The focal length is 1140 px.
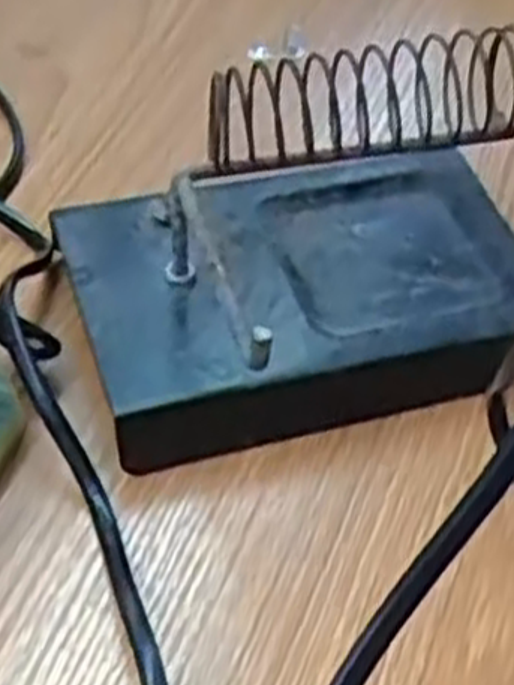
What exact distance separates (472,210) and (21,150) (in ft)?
0.49

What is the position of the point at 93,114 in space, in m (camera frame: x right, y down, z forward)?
(-0.055, -0.077, 0.398)

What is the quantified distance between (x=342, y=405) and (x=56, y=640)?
0.09 m

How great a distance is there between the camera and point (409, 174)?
346mm

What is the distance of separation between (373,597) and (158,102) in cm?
21.6

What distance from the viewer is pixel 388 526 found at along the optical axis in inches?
10.88

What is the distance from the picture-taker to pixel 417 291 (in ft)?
1.03

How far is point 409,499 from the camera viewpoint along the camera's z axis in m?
0.28

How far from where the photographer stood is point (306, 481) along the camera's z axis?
286 millimetres

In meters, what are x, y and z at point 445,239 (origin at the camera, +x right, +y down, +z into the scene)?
(0.055, -0.030, 0.330)

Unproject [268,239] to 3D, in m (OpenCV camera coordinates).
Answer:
(0.004, -0.029, 0.329)

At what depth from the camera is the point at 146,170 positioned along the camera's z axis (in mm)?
389

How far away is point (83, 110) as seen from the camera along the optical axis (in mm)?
401

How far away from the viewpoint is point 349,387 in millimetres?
291

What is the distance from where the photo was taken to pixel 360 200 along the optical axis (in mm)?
343

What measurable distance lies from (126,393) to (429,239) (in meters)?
0.11

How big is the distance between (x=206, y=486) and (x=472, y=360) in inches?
3.04
